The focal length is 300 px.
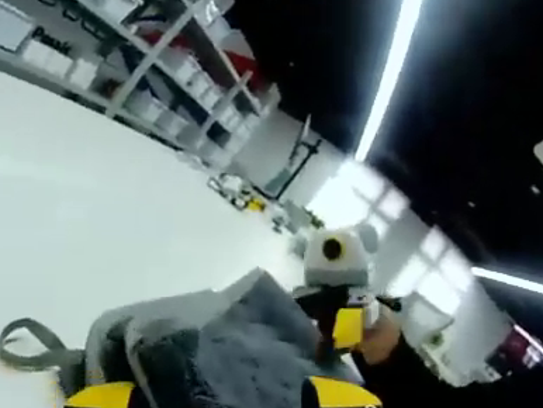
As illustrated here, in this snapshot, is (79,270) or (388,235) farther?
(388,235)

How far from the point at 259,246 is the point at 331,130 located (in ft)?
17.95

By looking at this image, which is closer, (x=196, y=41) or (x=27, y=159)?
(x=27, y=159)

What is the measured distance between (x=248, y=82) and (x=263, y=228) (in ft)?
13.20

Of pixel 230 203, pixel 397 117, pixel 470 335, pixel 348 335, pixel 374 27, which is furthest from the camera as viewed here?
pixel 470 335

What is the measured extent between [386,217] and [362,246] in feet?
19.22

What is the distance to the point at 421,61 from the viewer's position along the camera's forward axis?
2.58m

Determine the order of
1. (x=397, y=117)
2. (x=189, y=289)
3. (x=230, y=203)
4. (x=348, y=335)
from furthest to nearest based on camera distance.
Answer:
(x=397, y=117) → (x=230, y=203) → (x=189, y=289) → (x=348, y=335)

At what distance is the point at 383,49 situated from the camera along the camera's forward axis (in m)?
2.85

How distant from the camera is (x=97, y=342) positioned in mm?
106

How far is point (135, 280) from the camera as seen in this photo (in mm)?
230

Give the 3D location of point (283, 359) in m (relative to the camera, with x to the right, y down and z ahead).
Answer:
(0.010, 0.093, 0.165)

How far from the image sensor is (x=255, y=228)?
1.00m

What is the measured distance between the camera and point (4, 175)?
0.20m

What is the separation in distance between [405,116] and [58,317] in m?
4.31

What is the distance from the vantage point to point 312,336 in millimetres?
213

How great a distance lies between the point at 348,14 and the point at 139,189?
124.35 inches

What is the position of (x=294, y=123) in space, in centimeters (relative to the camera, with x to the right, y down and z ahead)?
(50.8, -166.1, 598.6)

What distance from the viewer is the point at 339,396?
0.288 feet

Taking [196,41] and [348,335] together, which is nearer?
[348,335]

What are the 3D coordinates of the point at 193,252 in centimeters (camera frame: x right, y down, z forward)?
(-10.7, 6.6, 39.5)

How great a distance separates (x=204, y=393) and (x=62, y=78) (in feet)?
8.18

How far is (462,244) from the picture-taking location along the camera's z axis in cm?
529.9
